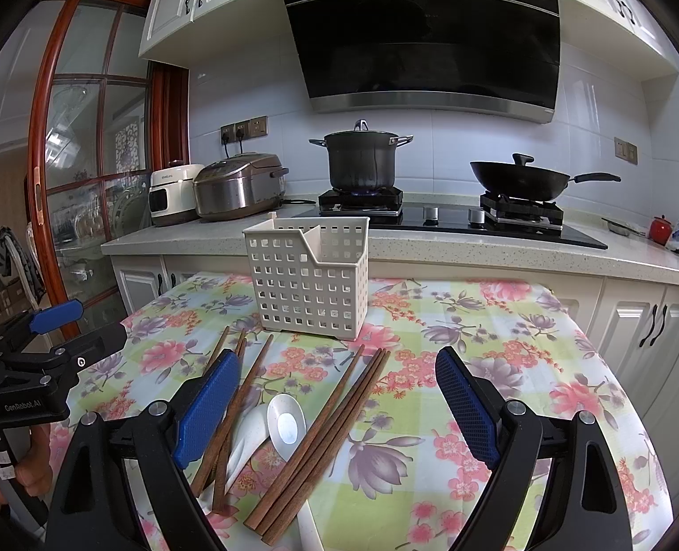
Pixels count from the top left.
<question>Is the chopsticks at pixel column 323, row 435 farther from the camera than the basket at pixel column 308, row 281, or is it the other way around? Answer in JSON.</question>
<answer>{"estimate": "basket"}</answer>
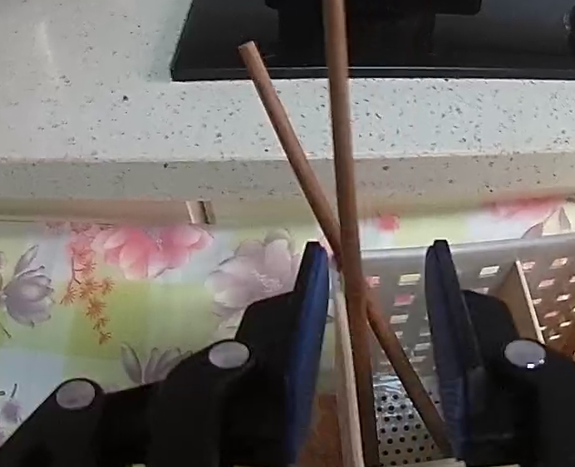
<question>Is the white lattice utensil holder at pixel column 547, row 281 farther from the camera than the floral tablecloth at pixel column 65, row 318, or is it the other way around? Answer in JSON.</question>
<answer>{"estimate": "floral tablecloth"}</answer>
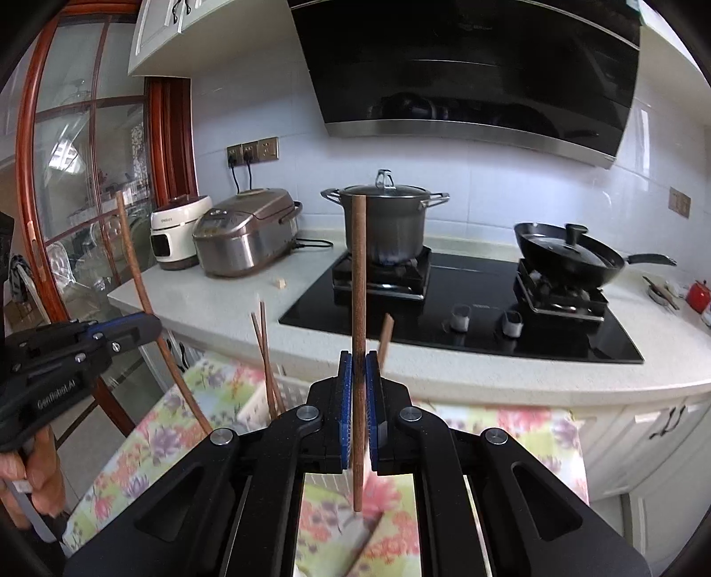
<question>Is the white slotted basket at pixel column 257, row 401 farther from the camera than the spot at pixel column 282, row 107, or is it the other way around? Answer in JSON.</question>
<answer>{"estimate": "spot at pixel column 282, row 107"}</answer>
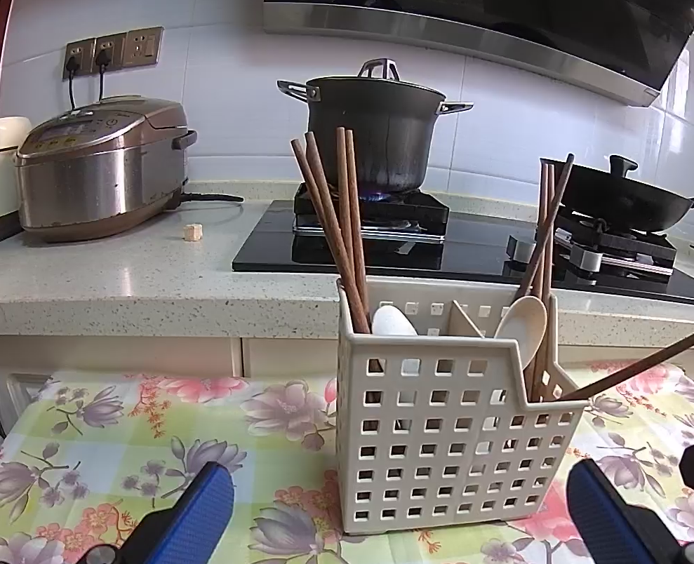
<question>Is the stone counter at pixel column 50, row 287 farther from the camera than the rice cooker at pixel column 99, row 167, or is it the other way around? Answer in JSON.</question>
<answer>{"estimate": "rice cooker"}</answer>
